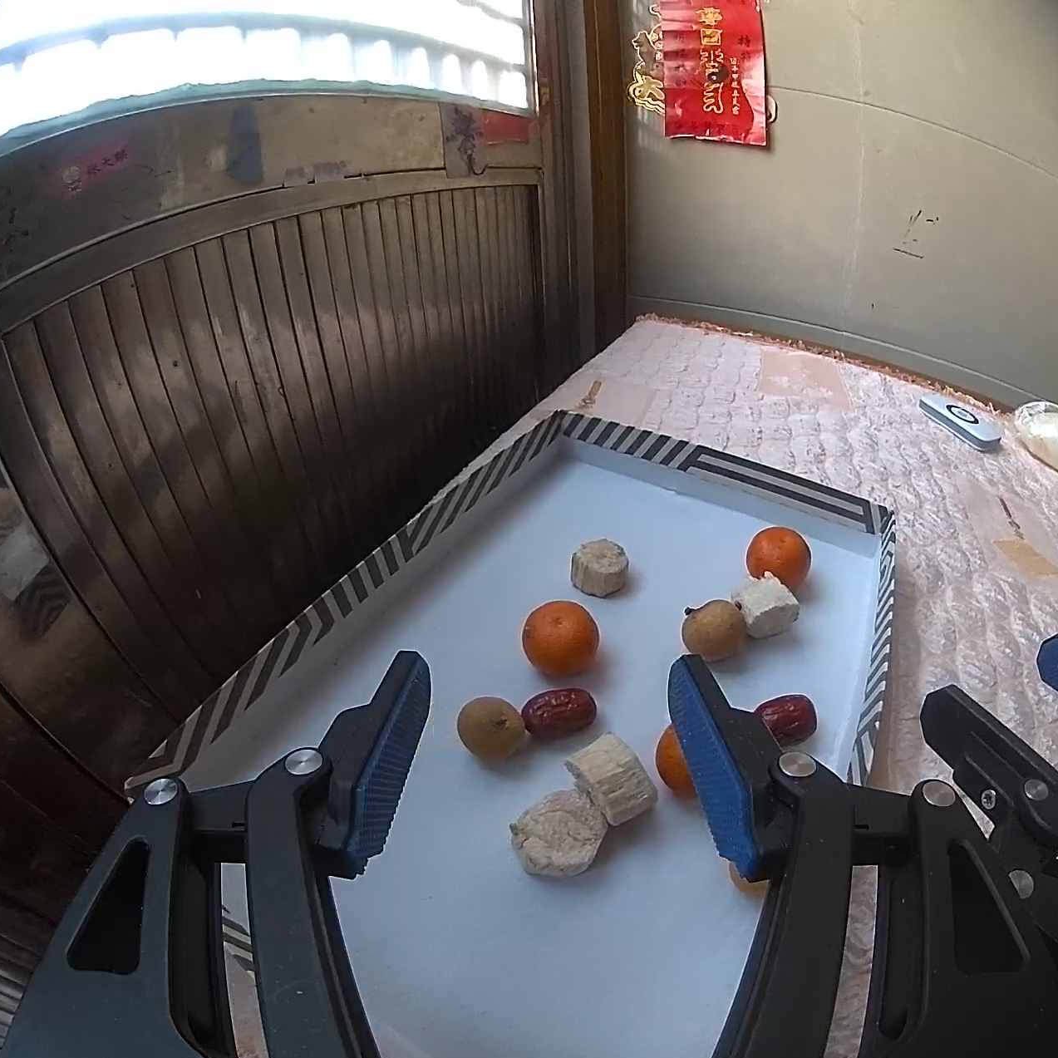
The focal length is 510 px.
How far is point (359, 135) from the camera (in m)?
0.273
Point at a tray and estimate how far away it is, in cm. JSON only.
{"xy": [491, 973], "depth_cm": 12.2}
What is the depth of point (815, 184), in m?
0.552
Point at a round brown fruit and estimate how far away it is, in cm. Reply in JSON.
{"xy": [491, 729], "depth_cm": 17.6}
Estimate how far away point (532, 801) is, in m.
0.173
